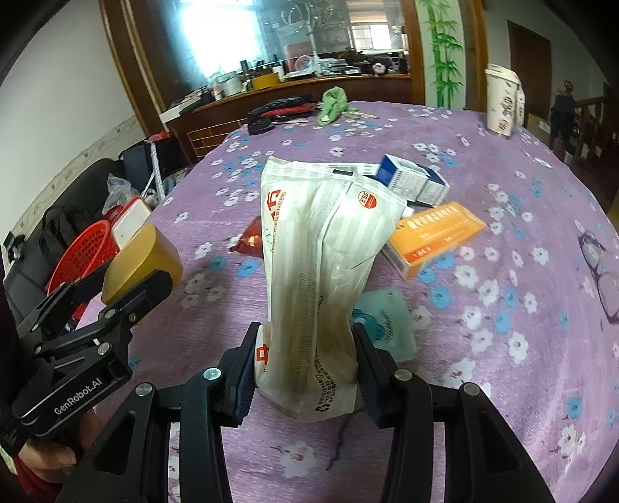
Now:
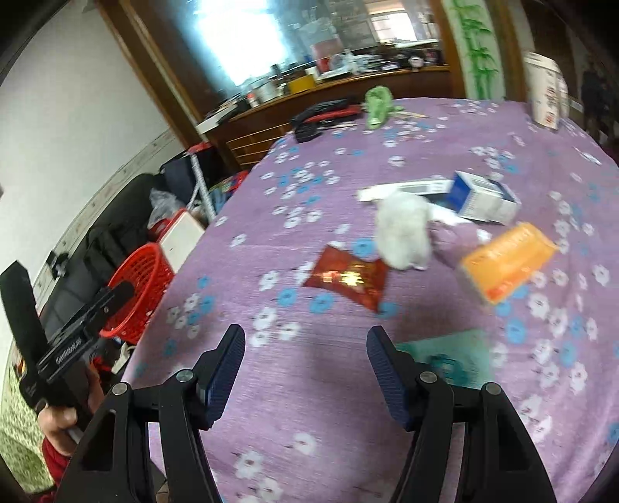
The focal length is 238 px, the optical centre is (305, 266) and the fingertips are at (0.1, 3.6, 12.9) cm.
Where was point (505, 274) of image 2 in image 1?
[425, 241]
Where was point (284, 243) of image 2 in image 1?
[222, 219]
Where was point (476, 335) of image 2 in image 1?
[392, 293]
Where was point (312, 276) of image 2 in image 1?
[241, 244]
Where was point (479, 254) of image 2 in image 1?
[399, 224]
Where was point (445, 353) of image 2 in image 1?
[358, 308]
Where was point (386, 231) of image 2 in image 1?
[310, 202]
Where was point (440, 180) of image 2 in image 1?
[370, 164]
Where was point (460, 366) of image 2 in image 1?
[374, 320]
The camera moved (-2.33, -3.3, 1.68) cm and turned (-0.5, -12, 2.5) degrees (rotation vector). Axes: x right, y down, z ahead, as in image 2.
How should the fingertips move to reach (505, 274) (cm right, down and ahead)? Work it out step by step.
Match in image 1: (425, 241)
Lens distortion: too large to triangulate
Estimated depth ≈ 13.6 cm
Right of the camera ≈ 15.7 cm
Down from the camera ≈ 0.6 cm
Offset = (right, down, depth) - fingertips = (15.7, 0.6, 13.6) - (0.1, 3.6, 12.9) = (15.6, -3.0, 0.7) cm
Between the fingers? no
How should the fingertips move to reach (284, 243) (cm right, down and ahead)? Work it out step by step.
Match in image 1: (222, 219)
Lens distortion: too large to triangulate
Estimated depth ≈ 29.4 cm
Right of the camera = (x - centre x) * depth / focal length = (284 - 305) * 29.4 / 238 = -2.6 cm
Down from the camera = (y - centre y) * depth / focal length = (243 - 266) * 29.4 / 238 = -2.8 cm
Offset = (right, down, depth) - fingertips = (-2.6, -2.8, 29.4) - (0.1, 3.6, 12.9) = (-2.7, -6.4, 16.5) cm
Between the fingers? no
